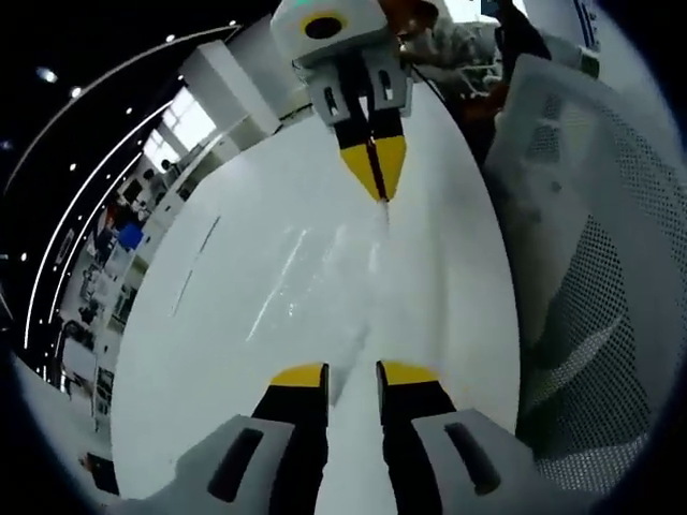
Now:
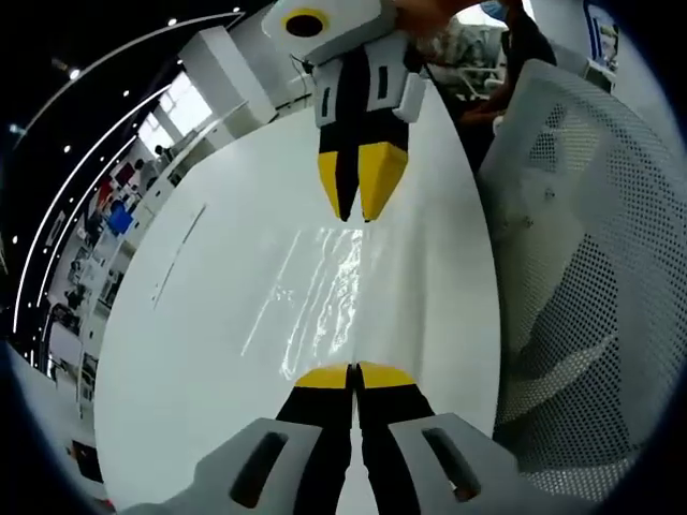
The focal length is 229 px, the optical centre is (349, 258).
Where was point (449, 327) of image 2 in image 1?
[466, 321]
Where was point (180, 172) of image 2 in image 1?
[189, 186]
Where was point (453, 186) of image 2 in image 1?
[461, 183]
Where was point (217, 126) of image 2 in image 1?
[222, 139]
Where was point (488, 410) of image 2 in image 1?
[510, 401]
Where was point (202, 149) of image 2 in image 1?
[209, 163]
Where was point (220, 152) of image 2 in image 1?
[228, 164]
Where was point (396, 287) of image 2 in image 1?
[413, 284]
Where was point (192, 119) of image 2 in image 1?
[197, 134]
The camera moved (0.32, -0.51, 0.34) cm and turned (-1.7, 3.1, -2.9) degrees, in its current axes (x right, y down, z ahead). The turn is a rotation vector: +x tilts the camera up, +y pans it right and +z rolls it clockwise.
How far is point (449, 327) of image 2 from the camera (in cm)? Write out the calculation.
Same point in image 1: (466, 321)
Lens distortion: too large to triangulate
Estimated depth ≈ 16.3 cm
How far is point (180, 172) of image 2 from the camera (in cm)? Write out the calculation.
Same point in image 1: (189, 186)
Lens distortion: too large to triangulate
Estimated depth ≈ 249.2 cm
